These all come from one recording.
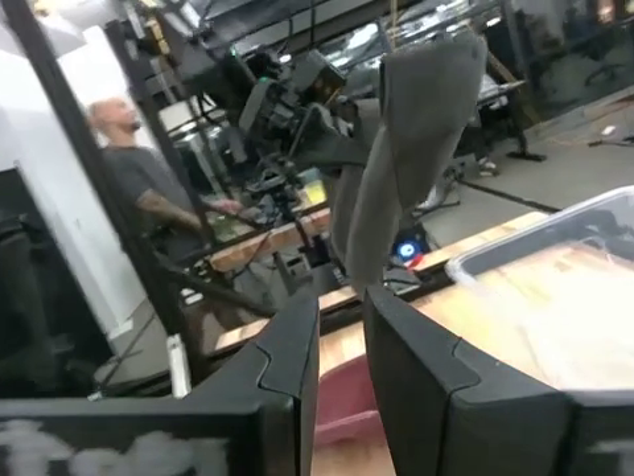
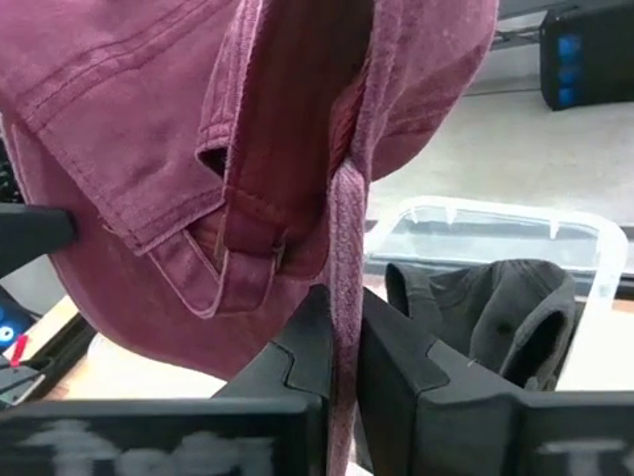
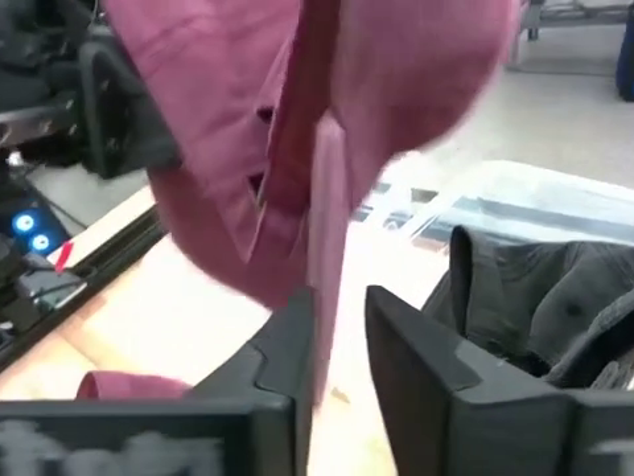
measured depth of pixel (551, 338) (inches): 12.6
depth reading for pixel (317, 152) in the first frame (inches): 17.2
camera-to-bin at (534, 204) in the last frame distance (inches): 14.8
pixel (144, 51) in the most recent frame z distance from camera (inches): 6.7
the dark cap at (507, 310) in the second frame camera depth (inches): 13.3
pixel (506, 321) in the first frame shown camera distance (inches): 15.0
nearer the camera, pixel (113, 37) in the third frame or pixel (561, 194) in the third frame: pixel (113, 37) in the third frame
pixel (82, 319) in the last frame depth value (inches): 23.1
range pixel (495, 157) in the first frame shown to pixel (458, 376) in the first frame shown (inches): 211.8
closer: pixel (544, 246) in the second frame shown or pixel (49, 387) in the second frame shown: pixel (544, 246) in the second frame shown
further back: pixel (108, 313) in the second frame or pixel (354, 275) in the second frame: pixel (108, 313) in the second frame
